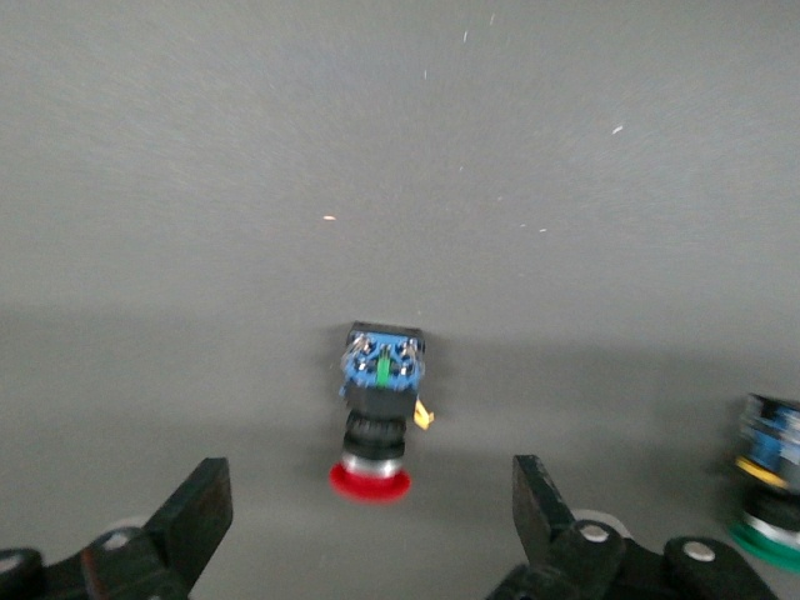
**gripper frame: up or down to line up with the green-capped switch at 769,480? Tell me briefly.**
The gripper should go down.

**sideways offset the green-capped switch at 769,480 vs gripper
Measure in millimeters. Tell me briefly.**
Best guess: 185 millimeters to the right.

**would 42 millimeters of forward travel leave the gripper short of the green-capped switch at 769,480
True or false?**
true

